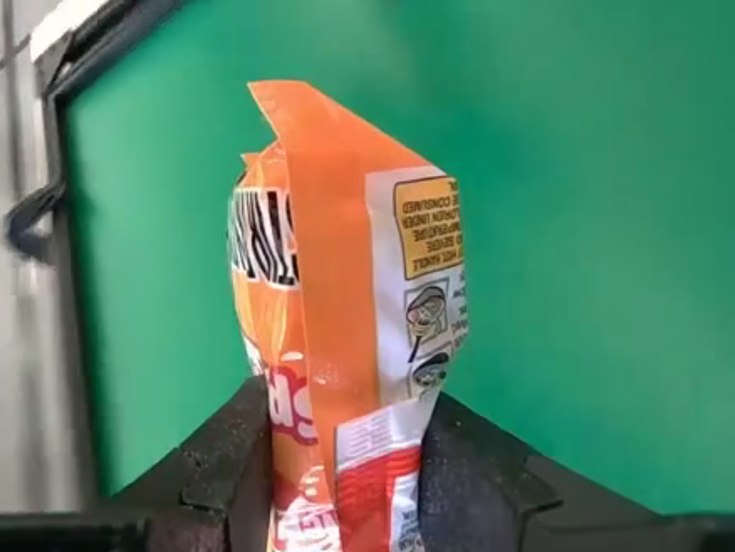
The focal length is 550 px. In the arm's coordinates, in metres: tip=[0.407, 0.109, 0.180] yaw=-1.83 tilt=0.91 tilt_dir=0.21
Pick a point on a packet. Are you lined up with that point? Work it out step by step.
Packet: pixel (334, 336)
Spot straight below the gripper: (340, 402)
Offset right in the image ≈ 0.013 m
Offset up in the image ≈ 0.001 m
Image right, in the arm's axes = (cos(yaw), sin(yaw)) = (cos(-1.83), sin(-1.83)) = (-0.256, -0.967)
Image up, in the arm's axes = (-sin(yaw), cos(yaw)) = (0.967, -0.256)
Move = offset right * image right + offset up * image up = 0.013 * (-0.256, -0.967) + 0.001 * (0.967, -0.256) = (-0.002, -0.013) m
Goal = tip + move = (0.407, 0.109) + (-0.002, -0.013) = (0.405, 0.096) m
Distance to move = sqrt((-0.002)^2 + (-0.013)^2) = 0.013 m
Lined up (within 0.02 m)? 0.013 < 0.02, so yes
